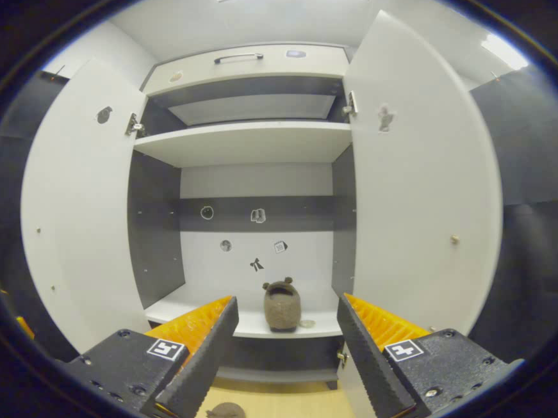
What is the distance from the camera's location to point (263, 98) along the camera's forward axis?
485 millimetres

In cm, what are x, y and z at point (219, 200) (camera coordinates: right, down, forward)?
(-19.0, -3.3, 63.2)

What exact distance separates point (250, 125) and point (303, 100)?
0.797 ft

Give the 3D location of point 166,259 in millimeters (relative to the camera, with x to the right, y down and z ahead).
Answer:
(-336, 166, 527)

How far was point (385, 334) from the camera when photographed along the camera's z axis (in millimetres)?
78

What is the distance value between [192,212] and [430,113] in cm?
66.4

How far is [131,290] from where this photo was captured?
337 mm

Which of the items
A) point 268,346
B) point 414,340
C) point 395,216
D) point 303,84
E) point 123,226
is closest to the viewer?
point 414,340

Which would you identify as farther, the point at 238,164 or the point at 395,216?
the point at 238,164

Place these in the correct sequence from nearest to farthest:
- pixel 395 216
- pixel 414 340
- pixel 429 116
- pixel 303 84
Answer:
pixel 414 340, pixel 429 116, pixel 395 216, pixel 303 84

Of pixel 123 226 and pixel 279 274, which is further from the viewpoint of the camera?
pixel 279 274

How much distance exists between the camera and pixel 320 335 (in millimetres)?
347

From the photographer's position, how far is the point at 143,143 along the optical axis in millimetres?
362

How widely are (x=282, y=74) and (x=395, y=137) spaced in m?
0.324

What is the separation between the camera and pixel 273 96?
0.477 m

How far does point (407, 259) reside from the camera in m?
0.188

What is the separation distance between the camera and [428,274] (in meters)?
0.146

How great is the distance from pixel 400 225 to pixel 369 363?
18.8cm

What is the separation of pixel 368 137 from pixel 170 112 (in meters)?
0.556

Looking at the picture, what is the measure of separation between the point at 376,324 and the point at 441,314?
9.4 centimetres

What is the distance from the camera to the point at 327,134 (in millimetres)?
385

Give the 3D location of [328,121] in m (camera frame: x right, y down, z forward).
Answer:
(0.159, -0.331, 0.606)
